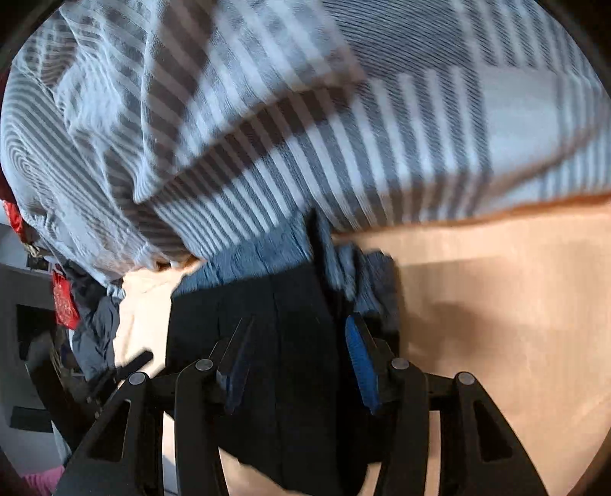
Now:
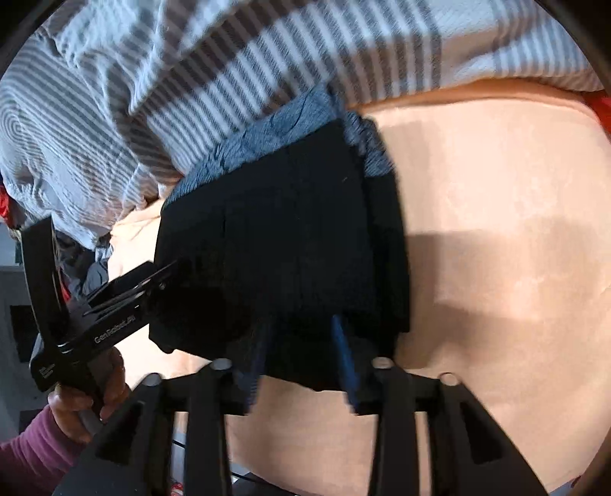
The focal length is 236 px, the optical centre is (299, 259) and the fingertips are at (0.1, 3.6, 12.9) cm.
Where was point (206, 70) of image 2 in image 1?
[211, 180]
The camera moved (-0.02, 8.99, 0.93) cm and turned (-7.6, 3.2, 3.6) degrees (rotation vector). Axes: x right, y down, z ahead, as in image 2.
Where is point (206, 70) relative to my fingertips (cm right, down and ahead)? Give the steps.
Match in image 1: (211, 180)
Lens distortion: too large to triangulate
Estimated depth ≈ 14.6 cm
Right of the camera ≈ -8.3 cm
Down from the camera ≈ -16.9 cm
Offset = (right, down, depth) − fingertips = (-8.3, -16.9, 14.6) − (0.1, 3.6, 12.9) = (-8.4, -20.5, 1.7) cm
If I closed now, would that point be between the fingertips? no
